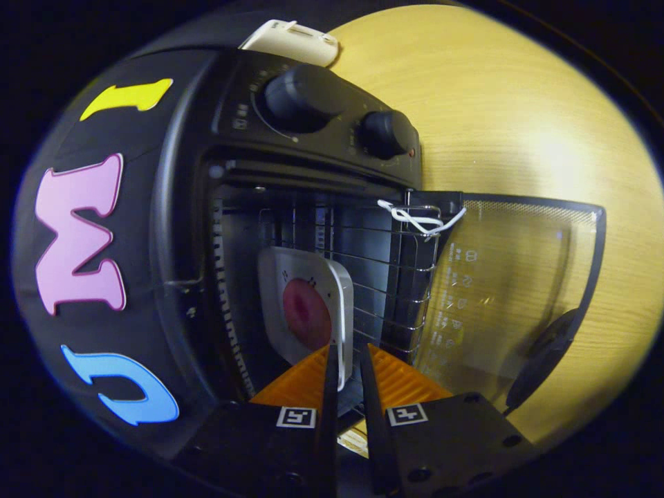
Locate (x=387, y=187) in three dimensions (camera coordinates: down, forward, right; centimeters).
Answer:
(-4.9, 14.9, 3.8)

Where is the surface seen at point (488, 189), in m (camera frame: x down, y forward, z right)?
(-0.057, 0.146, 0.126)

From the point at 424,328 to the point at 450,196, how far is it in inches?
5.38

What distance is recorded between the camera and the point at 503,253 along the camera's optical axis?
14.2cm

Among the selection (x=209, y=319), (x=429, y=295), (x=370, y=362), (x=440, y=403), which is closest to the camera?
(x=440, y=403)

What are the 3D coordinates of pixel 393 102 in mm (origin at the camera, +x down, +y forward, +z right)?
(-184, 191, 62)

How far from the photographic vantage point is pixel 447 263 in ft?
0.565

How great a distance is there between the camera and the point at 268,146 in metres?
0.082

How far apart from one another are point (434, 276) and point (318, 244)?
0.126 meters

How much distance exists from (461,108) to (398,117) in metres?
0.105

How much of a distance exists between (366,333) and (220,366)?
0.164m

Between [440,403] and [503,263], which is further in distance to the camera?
[503,263]

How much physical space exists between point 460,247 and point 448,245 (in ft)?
0.035

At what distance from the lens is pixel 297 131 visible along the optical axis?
0.289 ft

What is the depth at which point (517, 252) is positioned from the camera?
13.5 cm

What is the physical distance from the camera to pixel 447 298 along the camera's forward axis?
0.174m

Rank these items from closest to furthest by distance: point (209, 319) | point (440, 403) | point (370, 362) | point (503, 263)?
1. point (440, 403)
2. point (209, 319)
3. point (370, 362)
4. point (503, 263)

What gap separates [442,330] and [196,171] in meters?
0.219

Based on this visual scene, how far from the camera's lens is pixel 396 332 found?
7.26 inches

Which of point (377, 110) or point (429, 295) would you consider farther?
point (429, 295)

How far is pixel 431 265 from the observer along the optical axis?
15.8 cm

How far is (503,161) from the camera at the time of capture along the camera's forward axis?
0.434 feet
